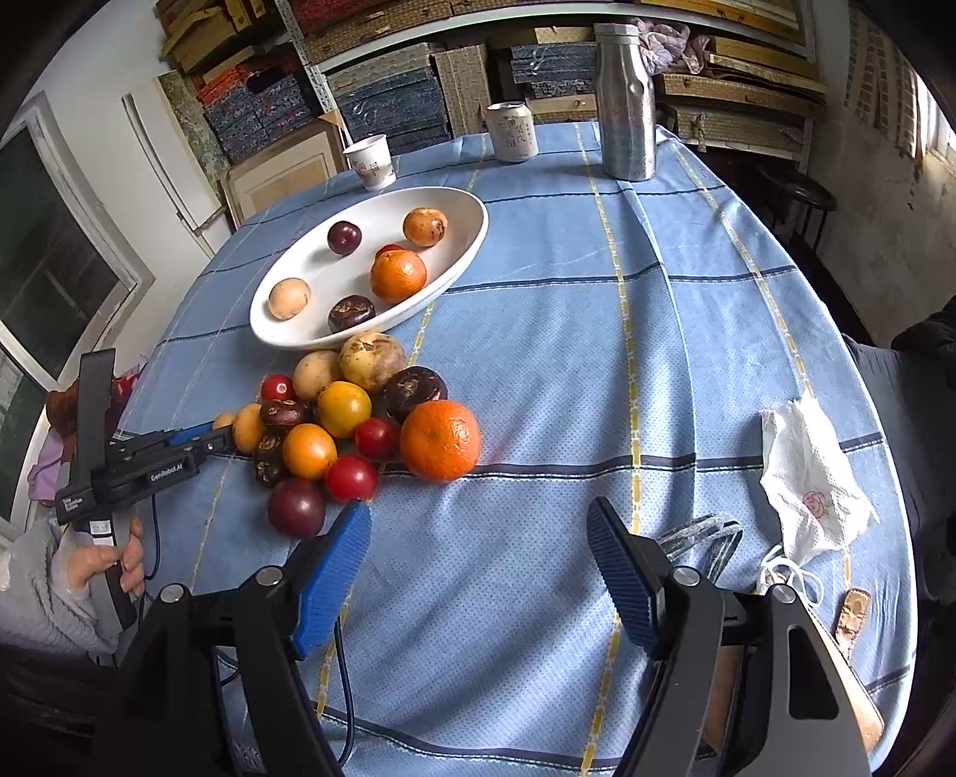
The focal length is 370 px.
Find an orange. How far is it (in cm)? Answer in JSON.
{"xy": [440, 443], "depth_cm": 18.8}
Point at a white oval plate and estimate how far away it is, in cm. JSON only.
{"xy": [333, 276], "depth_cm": 35.7}
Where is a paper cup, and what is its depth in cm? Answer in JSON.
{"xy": [370, 158], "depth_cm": 45.1}
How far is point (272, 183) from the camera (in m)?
1.119
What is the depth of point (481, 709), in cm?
13.4
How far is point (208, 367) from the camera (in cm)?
35.1
